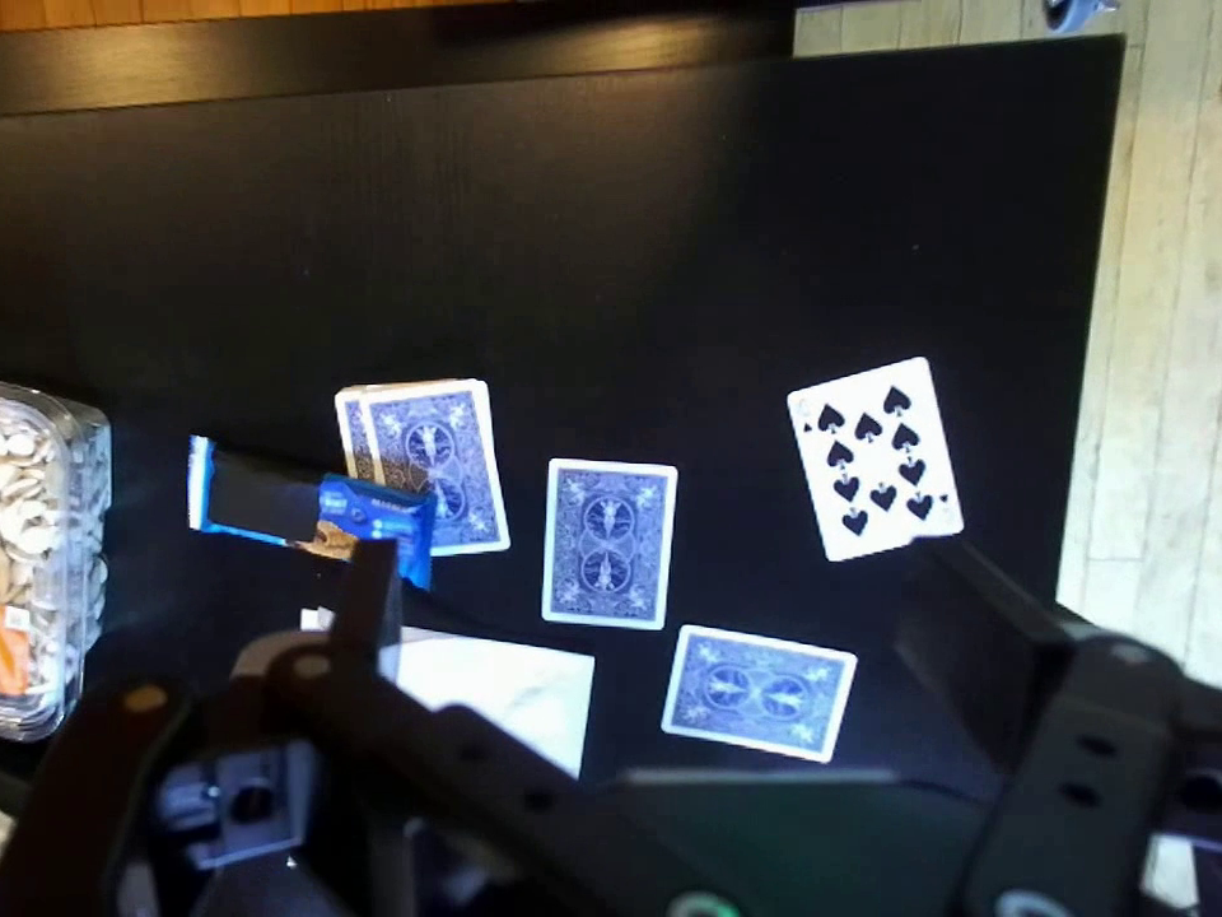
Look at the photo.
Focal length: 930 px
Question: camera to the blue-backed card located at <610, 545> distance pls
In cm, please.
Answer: 48.2 centimeters.

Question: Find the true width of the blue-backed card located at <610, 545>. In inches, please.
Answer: It's about 2.5 inches across.

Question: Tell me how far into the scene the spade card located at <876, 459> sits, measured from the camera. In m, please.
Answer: I'd say 0.448 meters.

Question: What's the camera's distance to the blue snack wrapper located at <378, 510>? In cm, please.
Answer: I'd estimate 47.9 centimeters.

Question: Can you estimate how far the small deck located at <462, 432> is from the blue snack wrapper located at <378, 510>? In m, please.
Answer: Around 0.059 meters.

